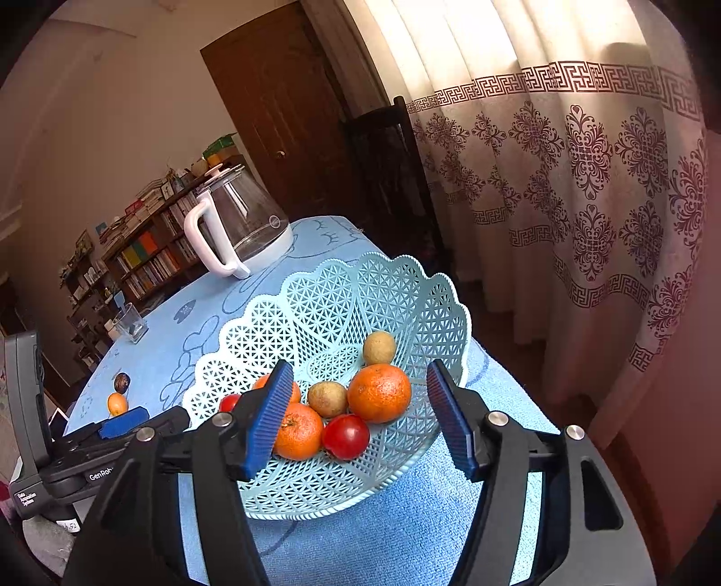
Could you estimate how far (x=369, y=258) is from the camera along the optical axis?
0.233 metres

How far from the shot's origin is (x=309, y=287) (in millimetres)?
259

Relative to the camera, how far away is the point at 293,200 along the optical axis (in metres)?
1.935

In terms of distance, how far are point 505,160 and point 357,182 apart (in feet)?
5.001

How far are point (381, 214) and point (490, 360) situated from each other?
1264mm

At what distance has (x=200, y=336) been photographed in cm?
35.6

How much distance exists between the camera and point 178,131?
58.04 inches

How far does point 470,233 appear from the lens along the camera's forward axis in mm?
1010

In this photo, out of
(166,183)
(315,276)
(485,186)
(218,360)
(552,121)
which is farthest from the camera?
(166,183)

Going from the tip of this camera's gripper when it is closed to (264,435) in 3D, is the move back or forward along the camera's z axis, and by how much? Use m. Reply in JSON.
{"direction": "back", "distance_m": 0.052}

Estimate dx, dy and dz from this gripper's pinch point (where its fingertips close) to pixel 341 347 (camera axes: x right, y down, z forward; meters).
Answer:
(-0.016, 0.009, 0.109)

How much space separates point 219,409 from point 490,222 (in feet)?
2.783

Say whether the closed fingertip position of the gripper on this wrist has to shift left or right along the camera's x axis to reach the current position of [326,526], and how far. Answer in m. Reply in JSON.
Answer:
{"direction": "left", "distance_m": 0.018}

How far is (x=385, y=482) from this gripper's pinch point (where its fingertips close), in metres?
0.055

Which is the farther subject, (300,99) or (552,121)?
(300,99)

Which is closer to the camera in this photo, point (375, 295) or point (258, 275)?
point (375, 295)

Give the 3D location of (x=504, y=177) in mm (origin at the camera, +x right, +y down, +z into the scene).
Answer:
(350, -280, 551)

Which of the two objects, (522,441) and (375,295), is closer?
(522,441)

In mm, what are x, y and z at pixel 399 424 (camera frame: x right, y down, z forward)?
(25, 78, 153)

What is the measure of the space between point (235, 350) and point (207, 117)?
2.077 metres

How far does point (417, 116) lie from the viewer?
93.5cm

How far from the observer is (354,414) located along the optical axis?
158 mm

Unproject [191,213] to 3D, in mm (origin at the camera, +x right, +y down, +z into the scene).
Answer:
(-264, -129, 368)

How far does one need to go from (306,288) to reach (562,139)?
18.46 inches

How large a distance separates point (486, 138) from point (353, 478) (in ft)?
2.667

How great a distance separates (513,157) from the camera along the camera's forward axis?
0.509 meters

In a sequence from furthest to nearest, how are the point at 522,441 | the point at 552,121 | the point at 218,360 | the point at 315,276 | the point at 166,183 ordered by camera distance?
the point at 166,183
the point at 552,121
the point at 315,276
the point at 218,360
the point at 522,441
